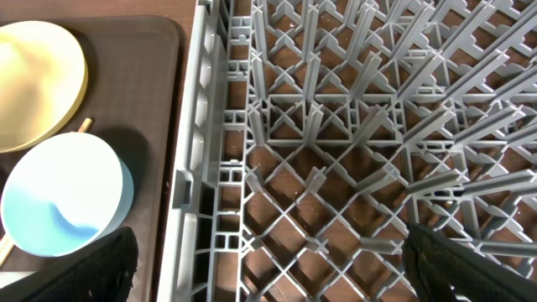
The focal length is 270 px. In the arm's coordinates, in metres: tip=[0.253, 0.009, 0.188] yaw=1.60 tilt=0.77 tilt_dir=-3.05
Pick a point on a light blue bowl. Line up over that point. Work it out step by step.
Light blue bowl: pixel (68, 195)
Spot straight below the gripper: (278, 246)
Error right in the picture ~ -0.233 m
Error up in the picture ~ 0.051 m
Picture right, in the arm's axes = (cos(yaw), sin(yaw)) = (cos(1.60), sin(1.60)) = (-0.029, 1.000)
Picture up, in the arm's axes = (-sin(yaw), cos(yaw)) = (-1.000, -0.029)
Move = error right * picture right + error up * picture up = -0.233 * (-0.029, 1.000) + 0.051 * (-1.000, -0.029) = (-0.044, -0.234) m
New position = tip + move = (0.253, 0.009) + (-0.044, -0.234) = (0.209, -0.225) m
Length of the move = sqrt((-0.044)**2 + (-0.234)**2) = 0.238 m
Lined up before moving (within 0.02 m)? 0.238 >= 0.02, so no
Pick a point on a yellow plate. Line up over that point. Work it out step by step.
Yellow plate: pixel (44, 68)
Spot straight below the gripper: (278, 246)
Error right in the picture ~ -0.306 m
Error up in the picture ~ 0.218 m
Picture right, in the arm's axes = (cos(yaw), sin(yaw)) = (cos(1.60), sin(1.60)) = (-0.029, 1.000)
Picture up, in the arm's axes = (-sin(yaw), cos(yaw)) = (-1.000, -0.029)
Move = error right * picture right + error up * picture up = -0.306 * (-0.029, 1.000) + 0.218 * (-1.000, -0.029) = (-0.209, -0.312) m
New position = tip + move = (0.253, 0.009) + (-0.209, -0.312) = (0.044, -0.303) m
Length of the move = sqrt((-0.209)**2 + (-0.312)**2) = 0.376 m
Lined up before moving (within 0.02 m)? 0.376 >= 0.02, so no
